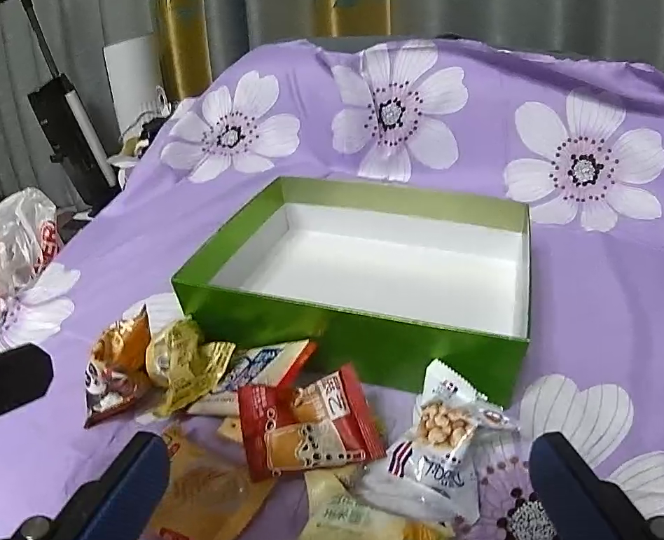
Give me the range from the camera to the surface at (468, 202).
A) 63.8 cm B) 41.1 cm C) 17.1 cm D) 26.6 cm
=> B
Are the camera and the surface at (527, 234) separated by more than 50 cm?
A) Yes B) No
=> B
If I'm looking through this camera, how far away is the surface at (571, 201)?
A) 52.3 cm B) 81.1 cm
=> A
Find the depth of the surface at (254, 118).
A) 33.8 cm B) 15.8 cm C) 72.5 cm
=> C
